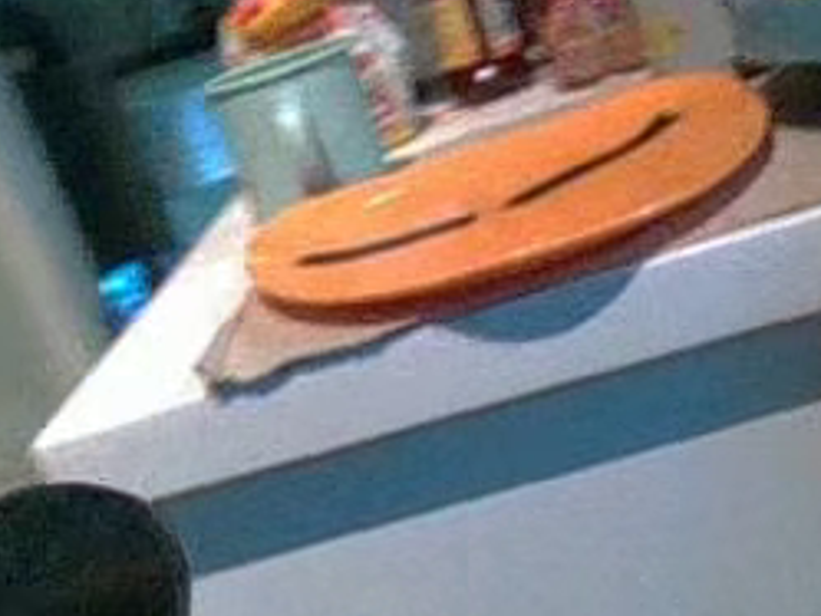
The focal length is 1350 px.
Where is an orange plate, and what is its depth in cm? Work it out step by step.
Location: (509, 205)
Opposite edges: (261, 290), (766, 117)
Span in the image = √((766 − 261)² + (290 − 117)²) = 534 px
Actual span ≈ 20.2 cm
Distance = focal length × actual span / span in the image = 1350 × 20.2 / 534 = 51.1 cm
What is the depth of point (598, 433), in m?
0.48
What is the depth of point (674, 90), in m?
0.60
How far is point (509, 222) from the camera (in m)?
0.49
